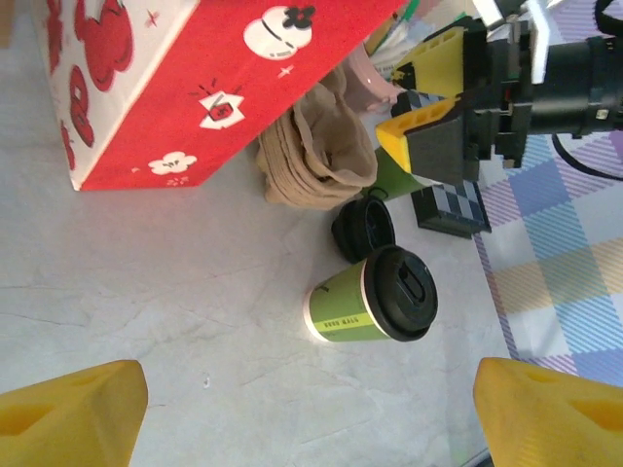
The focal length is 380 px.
Suppose the red printed paper bag at column 186, row 79 gets flicked horizontally so it leaves the picture as soon as possible. Does it go left or right? left
If a perception system reported the loose black lid's side relative to the gripper in the camera view with left and right swapped by a bug, which side would it report, left or right? left
